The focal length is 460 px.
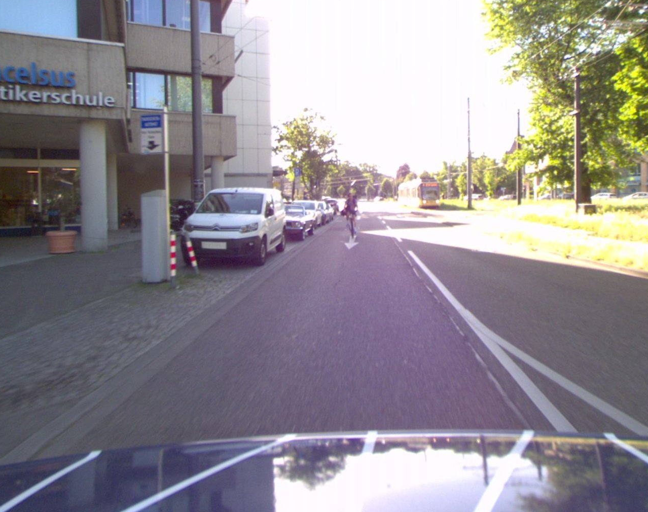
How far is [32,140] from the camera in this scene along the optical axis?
1579cm

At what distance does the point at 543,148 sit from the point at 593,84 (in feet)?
14.2

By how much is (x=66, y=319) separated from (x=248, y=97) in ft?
109

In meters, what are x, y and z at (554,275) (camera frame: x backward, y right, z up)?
(-9.04, 4.75, -0.38)

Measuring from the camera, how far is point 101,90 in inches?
478

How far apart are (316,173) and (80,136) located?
47.0 meters

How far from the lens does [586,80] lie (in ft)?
70.9

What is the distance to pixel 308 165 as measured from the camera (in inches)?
2491

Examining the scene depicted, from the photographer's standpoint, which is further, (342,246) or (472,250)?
(342,246)

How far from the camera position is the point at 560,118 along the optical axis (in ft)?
82.1

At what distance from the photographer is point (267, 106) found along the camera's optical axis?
123 ft

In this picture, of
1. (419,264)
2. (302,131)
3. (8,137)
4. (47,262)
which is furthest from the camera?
(302,131)

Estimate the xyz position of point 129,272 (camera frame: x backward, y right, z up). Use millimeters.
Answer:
(-10757, -4145, -282)

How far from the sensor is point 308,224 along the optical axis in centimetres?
1797

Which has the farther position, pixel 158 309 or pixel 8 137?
pixel 8 137

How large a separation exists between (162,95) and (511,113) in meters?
22.0

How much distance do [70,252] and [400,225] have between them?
16339 millimetres

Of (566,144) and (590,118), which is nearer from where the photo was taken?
(590,118)

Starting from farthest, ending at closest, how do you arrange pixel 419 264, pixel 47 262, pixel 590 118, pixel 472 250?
pixel 590 118 > pixel 472 250 > pixel 47 262 > pixel 419 264

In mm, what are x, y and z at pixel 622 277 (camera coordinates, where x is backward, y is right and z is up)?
(-8639, 5954, -416)

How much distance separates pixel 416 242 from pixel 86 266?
386 inches

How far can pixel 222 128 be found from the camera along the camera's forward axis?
22.4 meters

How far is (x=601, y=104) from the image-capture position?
791 inches
